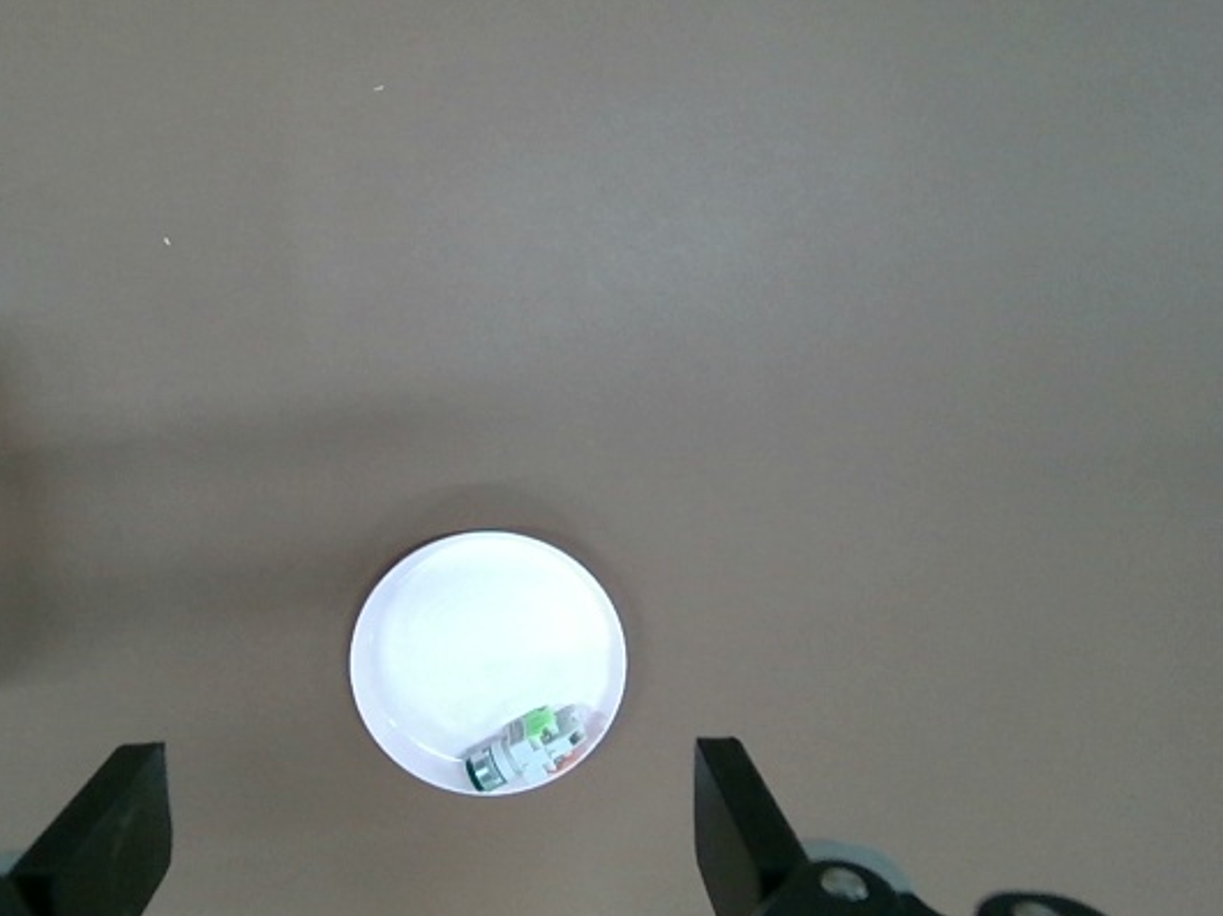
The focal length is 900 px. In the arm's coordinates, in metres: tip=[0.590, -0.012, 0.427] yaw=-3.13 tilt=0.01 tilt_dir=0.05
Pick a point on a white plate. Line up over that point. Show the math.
White plate: pixel (488, 626)
Spot straight below the gripper: (475, 447)
Offset right in the image ≈ 0.007 m
Offset up in the image ≈ -0.122 m
Image right, in the arm's axes = (cos(yaw), sin(yaw)) = (cos(-3.13), sin(-3.13)) = (-1.000, -0.012)
Image up, in the arm's axes = (-sin(yaw), cos(yaw)) = (0.012, -1.000)
Move = offset right * image right + offset up * image up = 0.007 * (-1.000, -0.012) + (-0.122) * (0.012, -1.000) = (-0.008, 0.122) m
Target = tip + move = (0.590, -0.012) + (-0.008, 0.122) = (0.582, 0.110) m
Length of the move = sqrt((-0.008)^2 + 0.122^2) = 0.122 m
Lined up before moving (within 0.02 m)? 0.122 >= 0.02, so no
